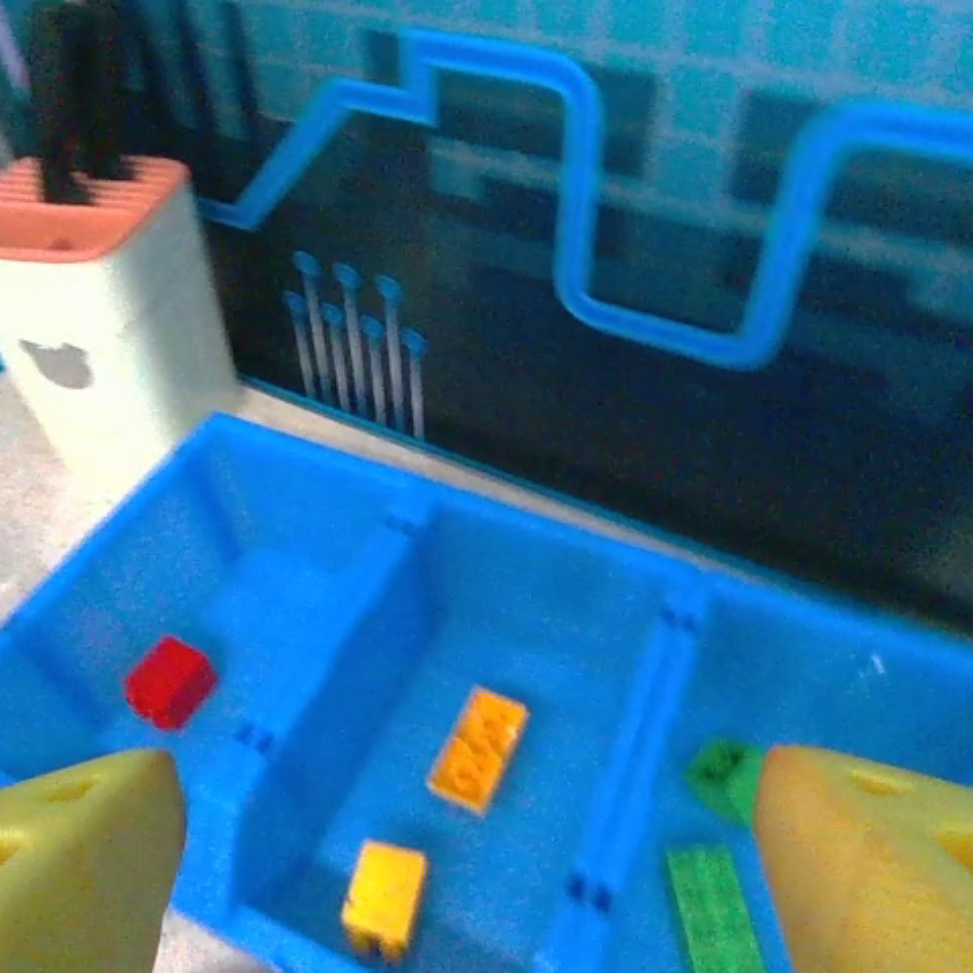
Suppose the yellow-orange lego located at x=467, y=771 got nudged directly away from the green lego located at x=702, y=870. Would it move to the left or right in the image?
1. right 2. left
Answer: 2
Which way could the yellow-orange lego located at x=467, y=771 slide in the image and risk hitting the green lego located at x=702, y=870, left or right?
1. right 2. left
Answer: 1
